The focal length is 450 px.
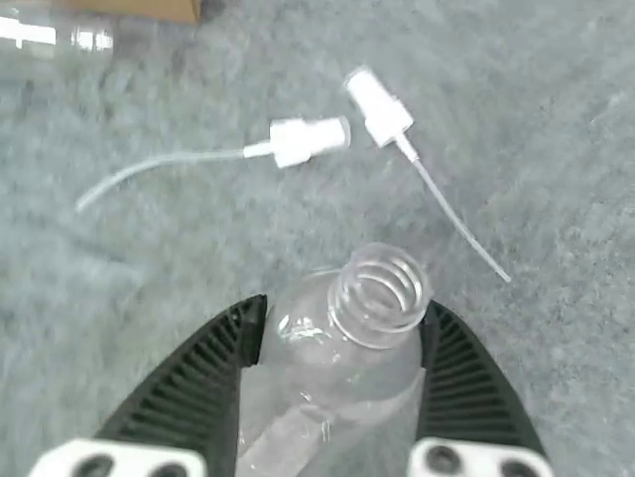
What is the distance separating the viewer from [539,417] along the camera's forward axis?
0.913 feet

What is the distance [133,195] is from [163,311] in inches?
2.59

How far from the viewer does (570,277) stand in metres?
0.295

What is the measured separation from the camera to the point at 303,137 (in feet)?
0.871

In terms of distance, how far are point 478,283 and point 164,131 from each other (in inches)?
8.26

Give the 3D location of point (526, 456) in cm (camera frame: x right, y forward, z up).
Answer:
(3.4, 7.6, -3.7)

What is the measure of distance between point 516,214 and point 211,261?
19.5 centimetres

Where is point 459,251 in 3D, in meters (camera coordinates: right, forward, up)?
(0.084, 0.282, -0.008)

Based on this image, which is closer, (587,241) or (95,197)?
(95,197)

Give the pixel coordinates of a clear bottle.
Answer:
[369,320]

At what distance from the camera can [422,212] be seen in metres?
0.281

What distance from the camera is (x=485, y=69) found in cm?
30.4

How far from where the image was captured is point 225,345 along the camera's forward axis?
11.3cm

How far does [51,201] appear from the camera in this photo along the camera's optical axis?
0.241 metres

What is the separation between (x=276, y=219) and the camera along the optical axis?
0.259 meters

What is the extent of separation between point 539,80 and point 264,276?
0.757 ft

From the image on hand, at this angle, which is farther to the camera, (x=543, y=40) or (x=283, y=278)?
(x=543, y=40)
